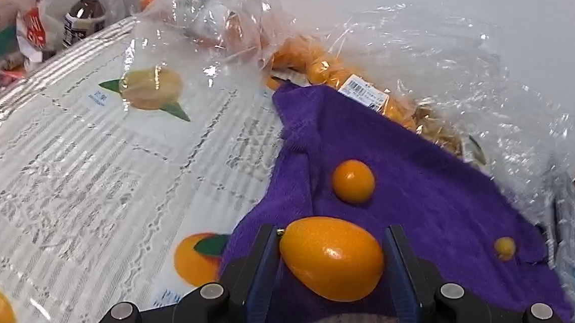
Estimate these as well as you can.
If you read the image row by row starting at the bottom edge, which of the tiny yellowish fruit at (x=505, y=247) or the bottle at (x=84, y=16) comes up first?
the tiny yellowish fruit
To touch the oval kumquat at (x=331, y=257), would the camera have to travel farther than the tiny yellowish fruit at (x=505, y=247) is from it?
no
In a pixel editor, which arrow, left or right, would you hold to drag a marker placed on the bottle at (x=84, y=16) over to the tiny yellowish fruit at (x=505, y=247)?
right
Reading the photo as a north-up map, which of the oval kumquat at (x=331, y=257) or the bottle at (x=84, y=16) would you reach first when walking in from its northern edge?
the bottle
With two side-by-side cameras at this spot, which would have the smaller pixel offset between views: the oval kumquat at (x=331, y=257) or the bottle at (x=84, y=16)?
the bottle
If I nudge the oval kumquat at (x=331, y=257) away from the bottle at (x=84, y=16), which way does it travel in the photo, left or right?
right
